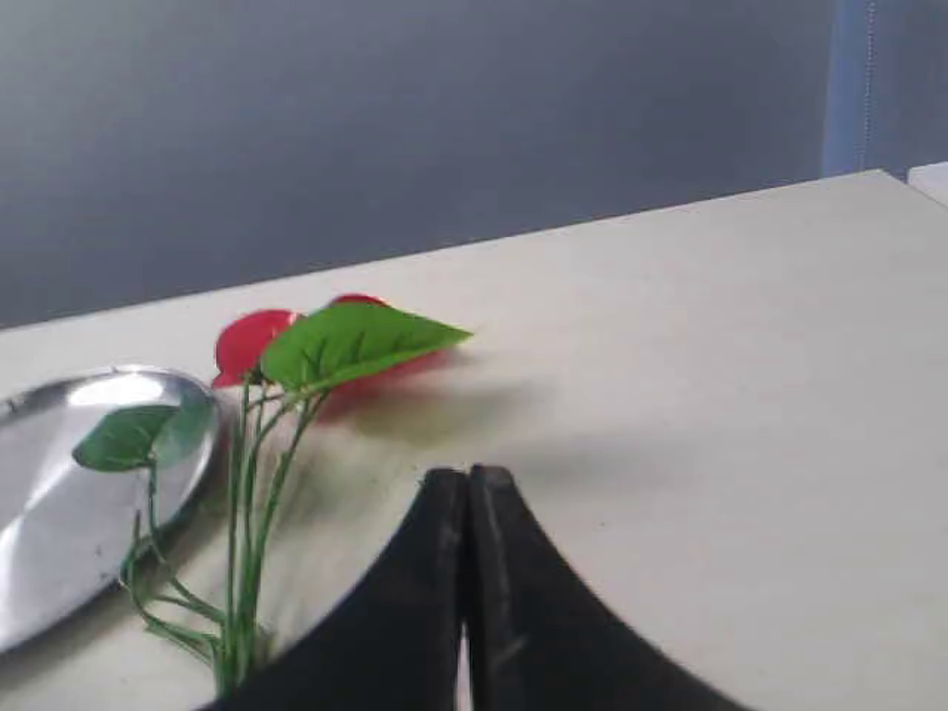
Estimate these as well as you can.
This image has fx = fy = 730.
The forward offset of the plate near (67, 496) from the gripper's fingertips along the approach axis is 29.8 cm.
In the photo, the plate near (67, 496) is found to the left of the gripper.
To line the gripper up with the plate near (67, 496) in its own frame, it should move 25.0 cm left and 19.1 cm down.
